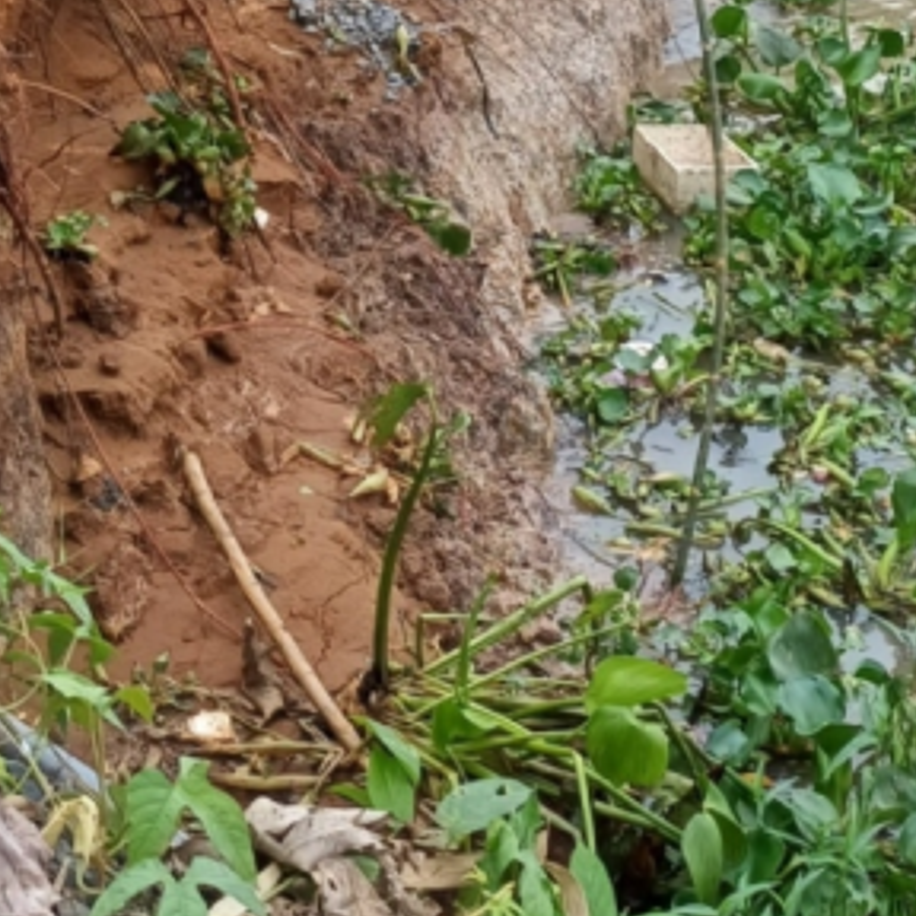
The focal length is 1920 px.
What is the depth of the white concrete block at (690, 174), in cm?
568.4
